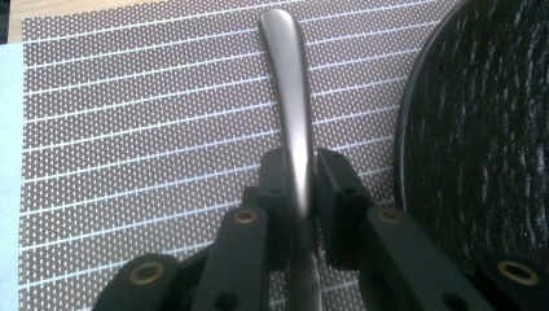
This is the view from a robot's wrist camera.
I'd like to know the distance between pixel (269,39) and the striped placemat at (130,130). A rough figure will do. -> 7 centimetres
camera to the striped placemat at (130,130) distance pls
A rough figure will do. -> 11 centimetres
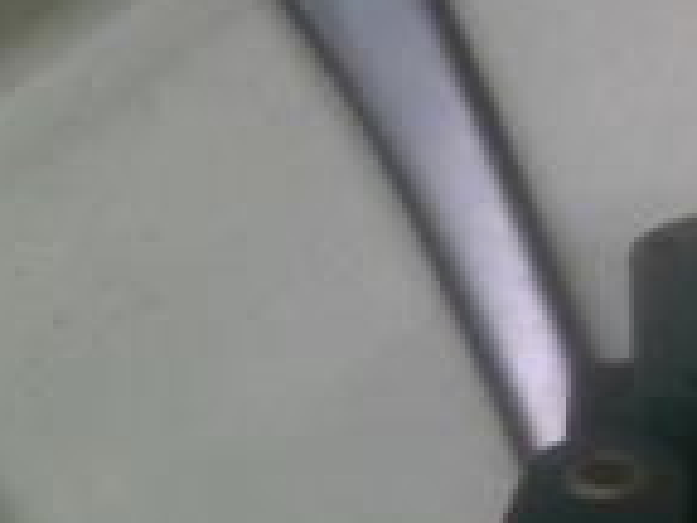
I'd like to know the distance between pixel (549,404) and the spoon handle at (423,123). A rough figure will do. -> 4 centimetres
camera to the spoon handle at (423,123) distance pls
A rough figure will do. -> 12 centimetres
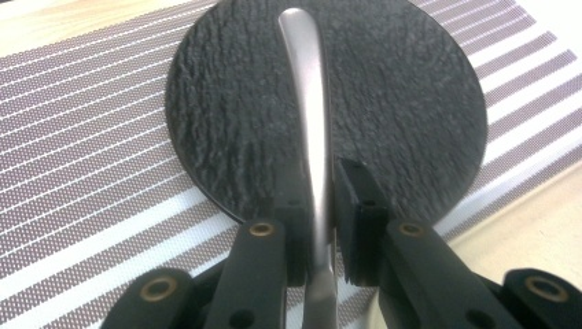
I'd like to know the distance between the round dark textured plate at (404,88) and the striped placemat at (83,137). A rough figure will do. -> 22 centimetres
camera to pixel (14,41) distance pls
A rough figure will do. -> 21 centimetres
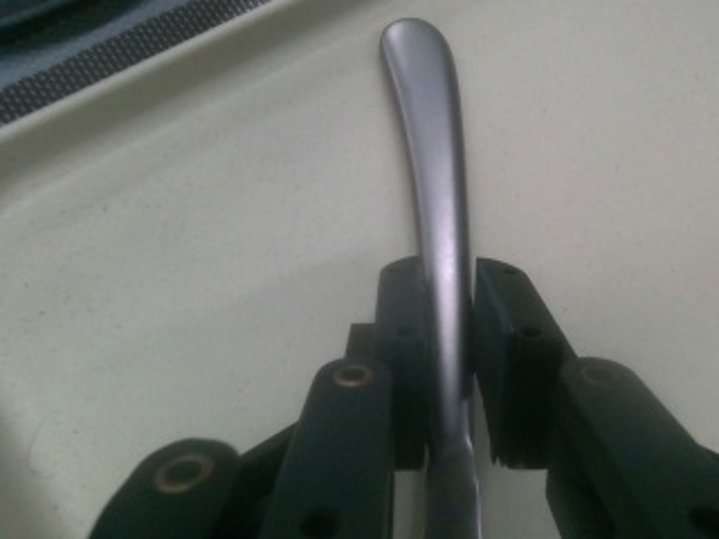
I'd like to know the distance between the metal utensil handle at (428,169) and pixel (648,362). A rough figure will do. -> 7 centimetres
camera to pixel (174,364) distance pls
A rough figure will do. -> 11 centimetres
